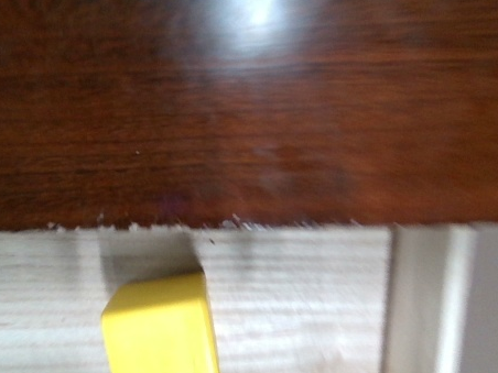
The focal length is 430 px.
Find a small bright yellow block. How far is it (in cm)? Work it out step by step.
Position in the image: (155, 322)
Opposite edges: (107, 352), (213, 335)
Apparent span = sqrt((213 - 107)^2 + (352 - 335)^2) = 107 px
Real span ≈ 4.8 cm
Depth = focal length * real span / apparent span = 430 * 4.8 / 107 = 19.3 cm
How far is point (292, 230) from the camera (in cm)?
23.5
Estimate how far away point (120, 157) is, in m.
0.148
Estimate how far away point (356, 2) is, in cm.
14.8
